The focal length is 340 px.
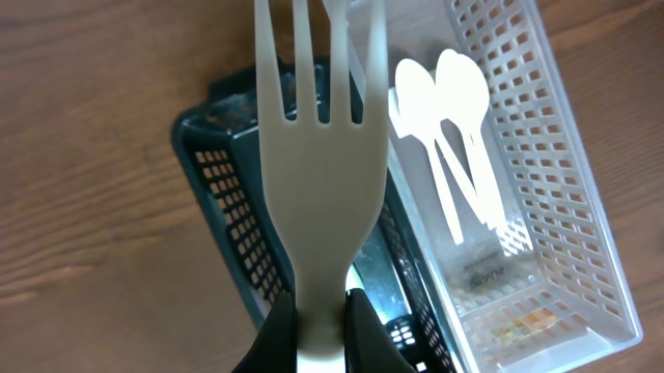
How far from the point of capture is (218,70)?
0.990ft

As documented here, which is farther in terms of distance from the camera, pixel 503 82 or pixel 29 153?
pixel 29 153

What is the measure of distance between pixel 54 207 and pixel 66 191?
2.0 centimetres

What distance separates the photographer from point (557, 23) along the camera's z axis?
0.304m

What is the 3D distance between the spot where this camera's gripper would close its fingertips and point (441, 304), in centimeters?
16.9

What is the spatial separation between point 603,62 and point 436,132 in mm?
170

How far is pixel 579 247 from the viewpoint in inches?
10.22

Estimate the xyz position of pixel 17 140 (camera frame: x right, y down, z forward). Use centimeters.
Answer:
(-29.0, -4.3, 30.4)

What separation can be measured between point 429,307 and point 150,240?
0.842 ft

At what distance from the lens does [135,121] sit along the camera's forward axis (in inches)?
12.01

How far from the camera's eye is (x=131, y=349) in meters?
0.330

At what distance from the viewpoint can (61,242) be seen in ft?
1.037

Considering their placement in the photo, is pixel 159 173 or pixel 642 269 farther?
pixel 642 269

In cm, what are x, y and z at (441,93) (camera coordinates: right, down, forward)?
(9.2, -8.1, 29.2)

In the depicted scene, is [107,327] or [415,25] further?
[107,327]

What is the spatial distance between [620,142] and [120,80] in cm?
46.9

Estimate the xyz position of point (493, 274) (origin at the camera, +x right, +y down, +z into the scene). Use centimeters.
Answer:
(15.5, 8.5, 32.8)

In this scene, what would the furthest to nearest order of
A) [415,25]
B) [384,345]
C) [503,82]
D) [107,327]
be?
[107,327] → [415,25] → [503,82] → [384,345]

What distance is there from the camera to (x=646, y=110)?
0.315 m

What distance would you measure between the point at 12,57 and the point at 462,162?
0.414 meters

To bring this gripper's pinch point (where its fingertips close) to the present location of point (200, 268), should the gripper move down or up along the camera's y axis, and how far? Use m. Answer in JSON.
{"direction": "down", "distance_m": 0.045}

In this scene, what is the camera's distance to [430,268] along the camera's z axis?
0.231 m

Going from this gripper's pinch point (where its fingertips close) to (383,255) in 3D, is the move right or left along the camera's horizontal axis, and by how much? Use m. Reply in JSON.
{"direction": "right", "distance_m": 0.047}

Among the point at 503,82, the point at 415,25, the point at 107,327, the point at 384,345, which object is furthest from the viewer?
the point at 107,327

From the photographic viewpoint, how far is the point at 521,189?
0.312 metres

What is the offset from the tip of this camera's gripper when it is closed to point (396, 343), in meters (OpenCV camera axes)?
(0.062, 0.122, 0.238)

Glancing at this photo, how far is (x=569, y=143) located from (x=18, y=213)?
0.467 m
